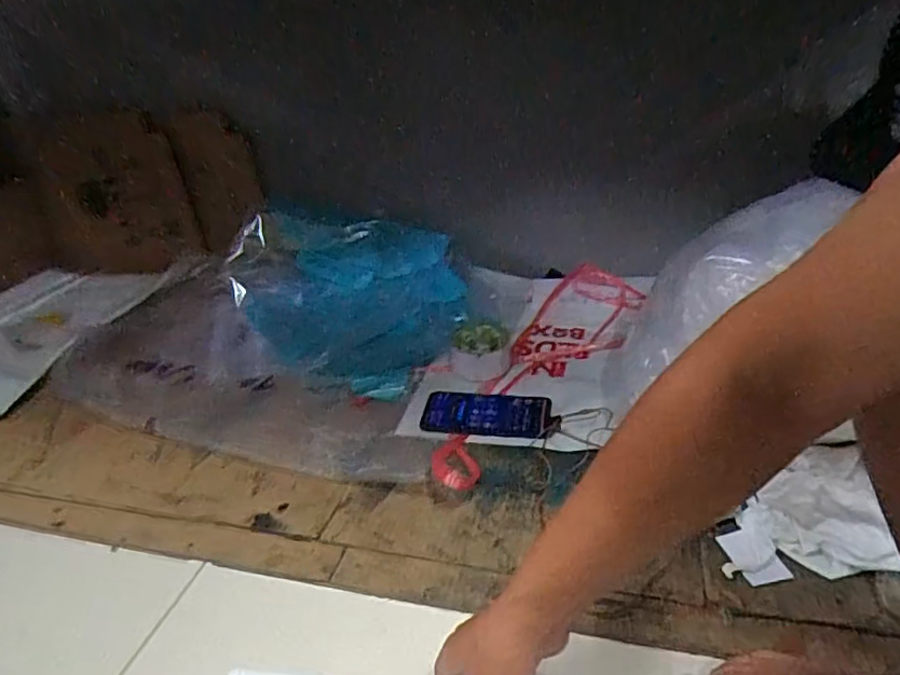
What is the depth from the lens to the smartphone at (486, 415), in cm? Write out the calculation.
Edge pixels: (422, 412), (554, 420)
True size across the view ≈ 16.8 cm
Size in the image = √((554 - 422)² + (420 - 412)²) = 132 px
Focal length ≈ 630 px
Distance from the camera = focal length × true size / size in the image = 630 × 16.8 / 132 = 80.2 cm
